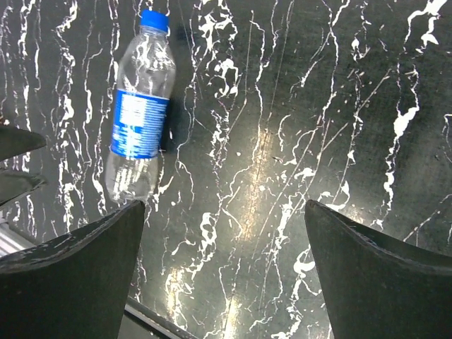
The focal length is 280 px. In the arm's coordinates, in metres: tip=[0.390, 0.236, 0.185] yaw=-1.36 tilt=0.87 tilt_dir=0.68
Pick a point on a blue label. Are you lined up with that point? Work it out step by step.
Blue label: at (138, 112)
Where the gripper would land if it went straight down: (302, 173)
Error right in the image ≈ -0.175 m
Error up in the image ≈ 0.069 m
Image right, in the arm's axes = (cos(yaw), sin(yaw)) = (cos(-1.36), sin(-1.36)) = (0.209, -0.978)
Image up, in the arm's axes = (-sin(yaw), cos(yaw)) = (0.978, 0.209)
Move = error right × image right + error up × image up = -0.175 × (0.209, -0.978) + 0.069 × (0.978, 0.209) = (0.031, 0.186) m
Goal = tip + move = (0.390, 0.236) + (0.031, 0.186) = (0.421, 0.422) m
Distance to move = √(0.031² + 0.186²) = 0.189 m
Lined up (within 0.02 m)? 0.189 ≥ 0.02, so no
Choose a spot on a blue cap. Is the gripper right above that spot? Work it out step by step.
Blue cap: at (152, 19)
Where the gripper would land if it went straight down: (302, 173)
Error right in the image ≈ -0.160 m
Error up in the image ≈ 0.174 m
Image right, in the arm's axes = (cos(yaw), sin(yaw)) = (cos(-1.36), sin(-1.36)) = (0.209, -0.978)
Image up, in the arm's axes = (-sin(yaw), cos(yaw)) = (0.978, 0.209)
Move = error right × image right + error up × image up = -0.160 × (0.209, -0.978) + 0.174 × (0.978, 0.209) = (0.137, 0.193) m
Goal = tip + move = (0.390, 0.236) + (0.137, 0.193) = (0.527, 0.429) m
Distance to move = √(0.137² + 0.193²) = 0.237 m
Lined up (within 0.02 m)? 0.237 ≥ 0.02, so no
